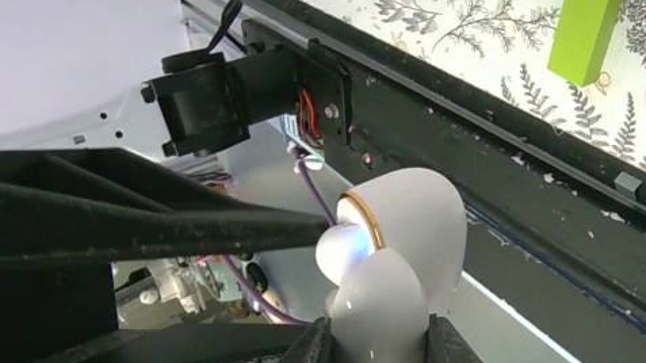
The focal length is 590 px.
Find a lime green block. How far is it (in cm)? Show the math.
Location: (592, 2)
Endpoints: (559, 21), (609, 37)
Span in the image = √((609 − 559)² + (37 − 21)²) = 52 px
Actual span ≈ 2.6 cm
Depth = focal length × actual span ÷ span in the image = 590 × 2.6 ÷ 52 = 29.5 cm
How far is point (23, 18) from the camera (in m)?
0.689
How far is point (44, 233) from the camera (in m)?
0.127
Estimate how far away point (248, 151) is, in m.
0.793
